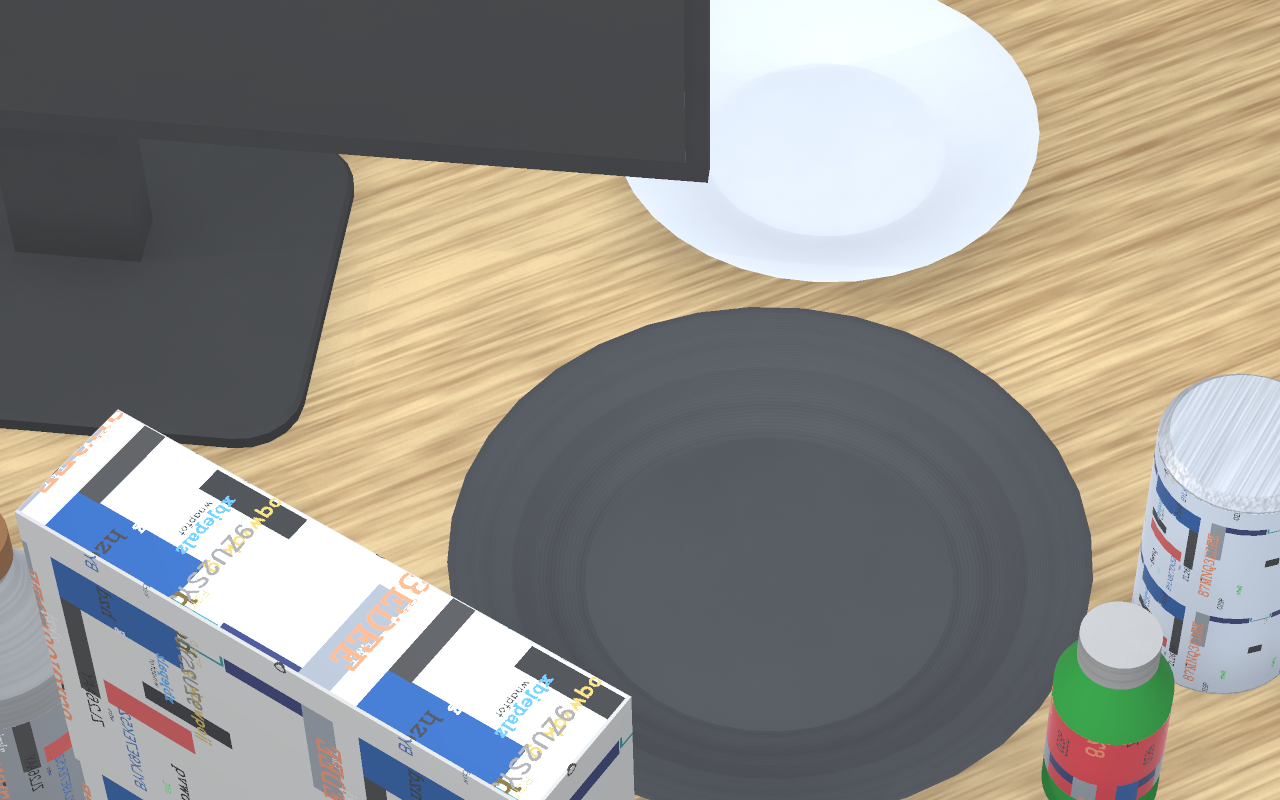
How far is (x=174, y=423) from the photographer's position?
4.764 ft

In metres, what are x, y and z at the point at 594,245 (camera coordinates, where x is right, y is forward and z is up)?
(-0.020, 1.526, 0.067)

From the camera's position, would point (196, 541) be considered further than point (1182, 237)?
No

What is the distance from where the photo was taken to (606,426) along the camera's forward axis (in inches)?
56.86

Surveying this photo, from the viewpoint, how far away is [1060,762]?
1.31m

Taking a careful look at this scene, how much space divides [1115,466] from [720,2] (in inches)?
11.85

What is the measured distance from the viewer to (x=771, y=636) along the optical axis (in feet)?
4.54

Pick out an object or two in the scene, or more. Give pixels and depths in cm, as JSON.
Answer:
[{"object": "plate", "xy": [851, 139], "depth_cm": 155.8}, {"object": "can", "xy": [1216, 534], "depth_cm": 129.1}]

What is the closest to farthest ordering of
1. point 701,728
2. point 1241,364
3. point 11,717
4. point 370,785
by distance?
point 370,785, point 11,717, point 701,728, point 1241,364

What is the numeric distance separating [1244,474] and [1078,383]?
0.20m

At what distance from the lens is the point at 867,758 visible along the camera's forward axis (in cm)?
133.7

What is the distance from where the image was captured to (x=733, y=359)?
57.54 inches

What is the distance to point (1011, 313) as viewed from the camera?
1497 millimetres

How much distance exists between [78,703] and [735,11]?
22.46 inches

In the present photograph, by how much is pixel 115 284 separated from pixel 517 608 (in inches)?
9.80

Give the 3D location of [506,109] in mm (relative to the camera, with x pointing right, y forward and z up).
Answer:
(-53, 1396, 115)

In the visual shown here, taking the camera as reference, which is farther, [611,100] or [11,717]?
[611,100]

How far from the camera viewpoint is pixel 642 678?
4.506 feet
